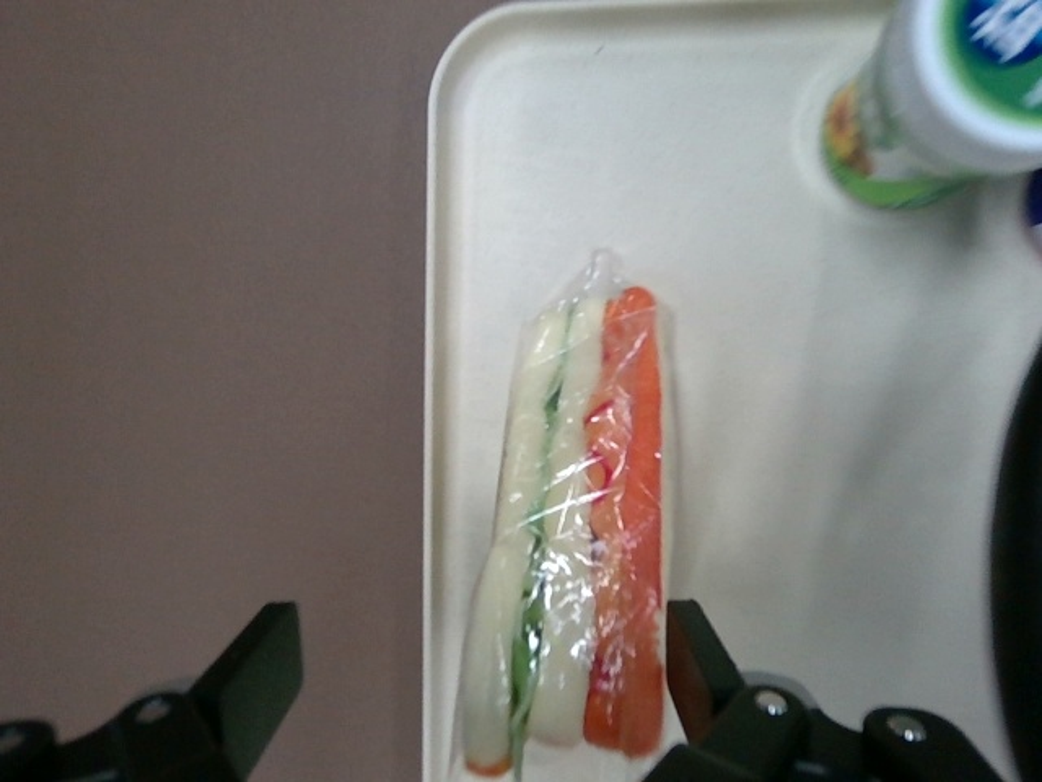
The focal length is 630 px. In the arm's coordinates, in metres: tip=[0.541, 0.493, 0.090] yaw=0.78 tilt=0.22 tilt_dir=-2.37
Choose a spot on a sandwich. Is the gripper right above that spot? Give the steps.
Sandwich: pixel (575, 528)
Going straight down, the gripper lands at: (495, 597)
Gap right in the image ≈ 0.018 m
Gap up in the image ≈ 0.014 m
Image right, in the arm's axes = (cos(yaw), sin(yaw)) = (cos(0.78), sin(0.78)) = (0.711, 0.703)
Image up, in the arm's axes = (-sin(yaw), cos(yaw)) = (-0.703, 0.711)
Move = gap right × image right + gap up × image up = 0.018 × (0.711, 0.703) + 0.014 × (-0.703, 0.711) = (0.003, 0.023) m
Goal = tip + move = (0.541, 0.493) + (0.003, 0.023) = (0.544, 0.516) m
Distance to move = √(0.003² + 0.023²) = 0.023 m
Lined up (within 0.02 m)? 0.023 ≥ 0.02, so no
